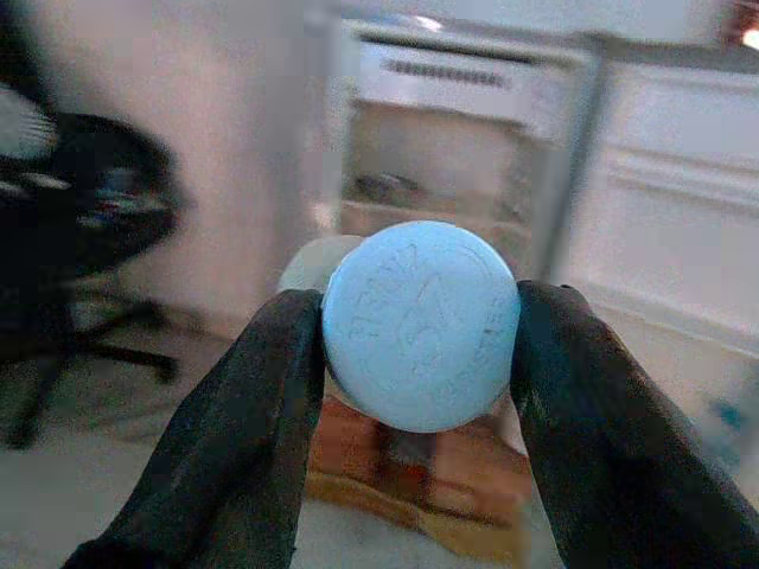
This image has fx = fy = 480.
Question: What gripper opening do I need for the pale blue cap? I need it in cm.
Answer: 3.7 centimetres.

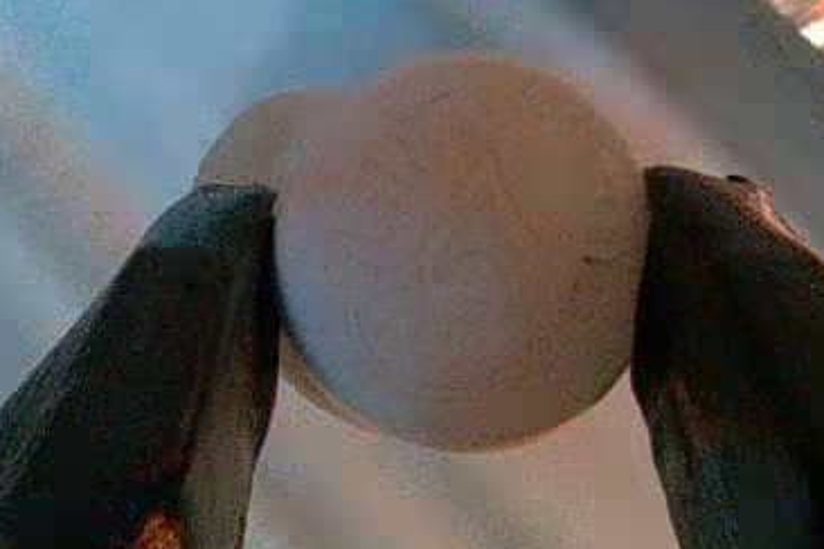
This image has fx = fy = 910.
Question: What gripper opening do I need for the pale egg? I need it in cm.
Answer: 3.6 centimetres.

